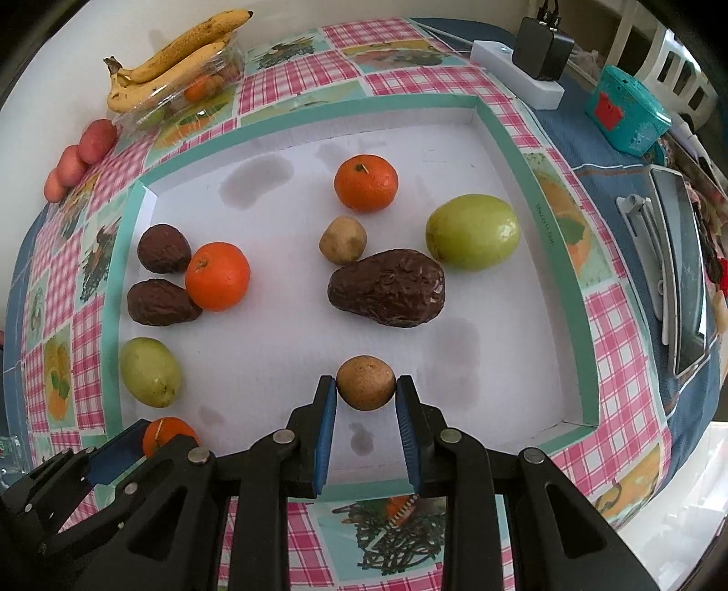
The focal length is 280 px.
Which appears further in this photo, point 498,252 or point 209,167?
point 209,167

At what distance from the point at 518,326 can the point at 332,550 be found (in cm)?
16.7

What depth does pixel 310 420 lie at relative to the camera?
0.296 ft

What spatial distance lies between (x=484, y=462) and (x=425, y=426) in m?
0.025

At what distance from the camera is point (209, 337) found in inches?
6.07

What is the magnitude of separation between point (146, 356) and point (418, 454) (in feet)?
0.485

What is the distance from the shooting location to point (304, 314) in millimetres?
152

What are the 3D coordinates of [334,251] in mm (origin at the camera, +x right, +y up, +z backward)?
(-15, 31, -140)

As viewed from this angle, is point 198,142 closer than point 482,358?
No

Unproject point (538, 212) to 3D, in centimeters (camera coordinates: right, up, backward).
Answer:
(10.4, 5.9, -13.3)

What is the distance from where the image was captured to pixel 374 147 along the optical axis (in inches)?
6.96

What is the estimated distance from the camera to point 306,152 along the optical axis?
18.2 centimetres

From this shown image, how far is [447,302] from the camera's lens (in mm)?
146

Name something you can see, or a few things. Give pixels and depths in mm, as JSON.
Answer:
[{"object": "white tray", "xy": [500, 345], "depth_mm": 138}, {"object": "small brown fruit", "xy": [365, 383], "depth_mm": 118}]

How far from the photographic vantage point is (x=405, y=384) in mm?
114

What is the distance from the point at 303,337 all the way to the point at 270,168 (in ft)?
0.428

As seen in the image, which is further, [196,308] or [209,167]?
[209,167]

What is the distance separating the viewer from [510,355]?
0.136 m
